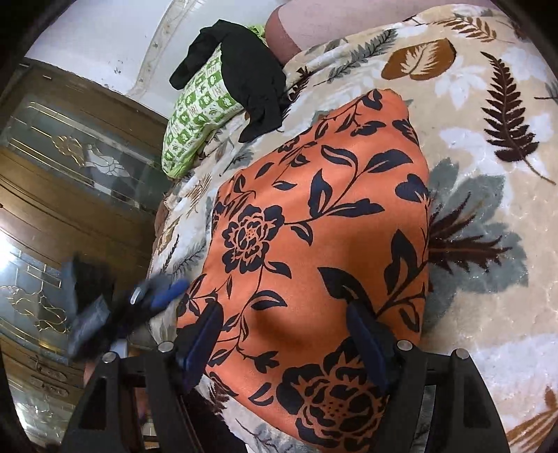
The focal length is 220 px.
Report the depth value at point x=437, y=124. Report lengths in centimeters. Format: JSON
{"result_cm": 14.6}
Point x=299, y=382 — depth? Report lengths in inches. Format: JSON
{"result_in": 4.2}
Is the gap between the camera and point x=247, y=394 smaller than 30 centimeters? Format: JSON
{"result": true}
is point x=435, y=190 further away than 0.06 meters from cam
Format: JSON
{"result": true}
